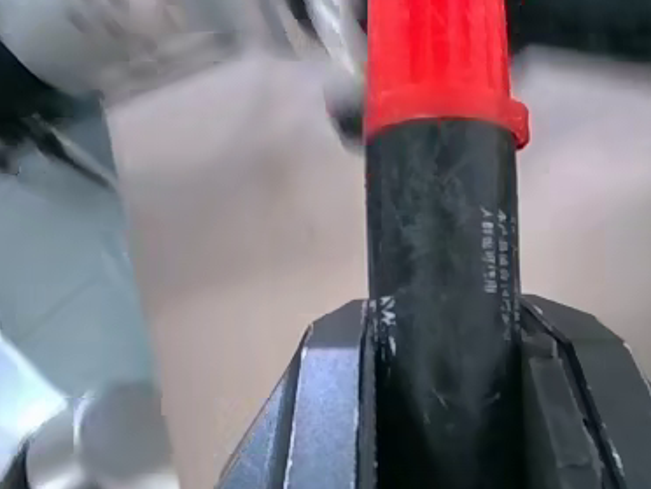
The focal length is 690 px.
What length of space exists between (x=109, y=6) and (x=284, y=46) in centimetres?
5.9

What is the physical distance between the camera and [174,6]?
0.23 meters

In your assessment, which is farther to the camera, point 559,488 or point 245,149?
point 245,149

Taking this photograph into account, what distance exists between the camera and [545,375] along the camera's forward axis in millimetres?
71

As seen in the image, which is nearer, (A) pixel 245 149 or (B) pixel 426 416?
(B) pixel 426 416

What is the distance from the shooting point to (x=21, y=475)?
15.15 inches

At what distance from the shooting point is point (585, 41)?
15.8cm

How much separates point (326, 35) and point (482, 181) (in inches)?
5.05

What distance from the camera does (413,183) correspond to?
0.273 feet

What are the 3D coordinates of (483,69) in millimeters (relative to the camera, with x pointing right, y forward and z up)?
(20, 88, 22)

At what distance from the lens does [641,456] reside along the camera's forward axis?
0.196 feet

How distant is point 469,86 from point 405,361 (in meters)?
0.04

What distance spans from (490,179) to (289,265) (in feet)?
0.61

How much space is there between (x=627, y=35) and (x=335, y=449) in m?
0.13

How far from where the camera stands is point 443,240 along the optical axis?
0.258ft

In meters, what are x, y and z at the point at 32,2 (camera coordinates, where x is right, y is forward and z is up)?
(-0.098, 0.238, 0.081)

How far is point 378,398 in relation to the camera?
0.08m

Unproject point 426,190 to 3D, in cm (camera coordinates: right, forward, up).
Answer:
(1.2, 8.2, 0.6)

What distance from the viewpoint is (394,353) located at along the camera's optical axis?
0.249ft

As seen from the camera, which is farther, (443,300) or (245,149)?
(245,149)
